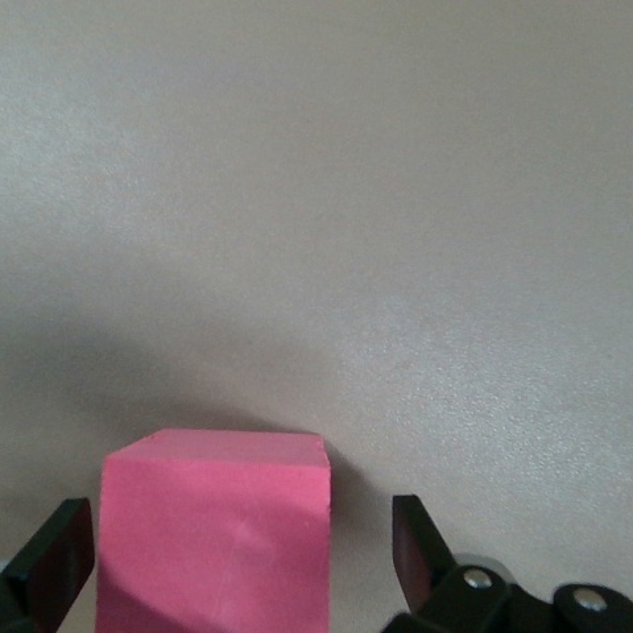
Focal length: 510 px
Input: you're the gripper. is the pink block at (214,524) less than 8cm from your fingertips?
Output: Yes.
